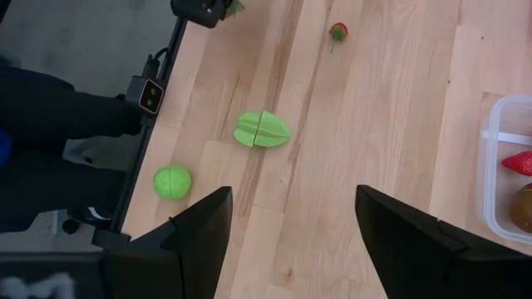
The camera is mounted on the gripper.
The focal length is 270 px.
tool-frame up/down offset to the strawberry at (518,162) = Down 7.5 centimeters.
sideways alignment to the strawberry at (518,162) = Right 30.6 centimeters.
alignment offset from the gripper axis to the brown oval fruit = Right 29.3 centimeters and down 11.3 centimeters.
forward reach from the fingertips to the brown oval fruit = 18.0 centimeters.
